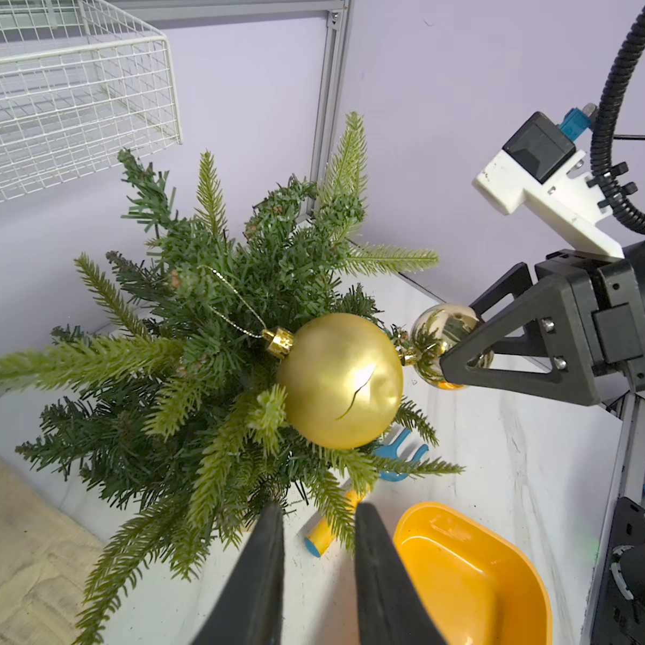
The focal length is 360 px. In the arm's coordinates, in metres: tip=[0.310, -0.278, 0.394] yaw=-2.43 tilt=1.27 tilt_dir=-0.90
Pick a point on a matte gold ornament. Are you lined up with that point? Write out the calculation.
Matte gold ornament: at (339, 380)
Spot straight below the gripper: below the image
Offset right in the image ≈ 0.008 m
Offset up in the image ≈ 0.055 m
Image right, in the arm's axes = (cos(yaw), sin(yaw)) = (cos(-2.43), sin(-2.43)) = (-0.757, -0.653)
Image up, in the arm's axes = (-sin(yaw), cos(yaw)) = (0.653, -0.757)
Move = offset right × image right + offset up × image up = 0.008 × (-0.757, -0.653) + 0.055 × (0.653, -0.757) = (0.030, -0.047) m
New position = tip + move = (0.310, -0.278) + (0.030, -0.047) = (0.340, -0.325) m
Distance to move = √(0.030² + (-0.047)²) = 0.056 m
Lined up (within 0.02 m)? 0.056 ≥ 0.02, so no
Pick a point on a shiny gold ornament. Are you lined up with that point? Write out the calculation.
Shiny gold ornament: at (437, 335)
Spot straight below the gripper: below the image
Offset right in the image ≈ 0.089 m
Offset up in the image ≈ 0.142 m
Image right, in the arm's axes = (cos(yaw), sin(yaw)) = (cos(-2.43), sin(-2.43)) = (-0.757, -0.653)
Image up, in the arm's axes = (-sin(yaw), cos(yaw)) = (0.653, -0.757)
Move = offset right × image right + offset up × image up = 0.089 × (-0.757, -0.653) + 0.142 × (0.653, -0.757) = (0.025, -0.166) m
New position = tip + move = (0.310, -0.278) + (0.025, -0.166) = (0.335, -0.444) m
Distance to move = √(0.025² + (-0.166)²) = 0.168 m
Lined up (within 0.02 m)? 0.168 ≥ 0.02, so no
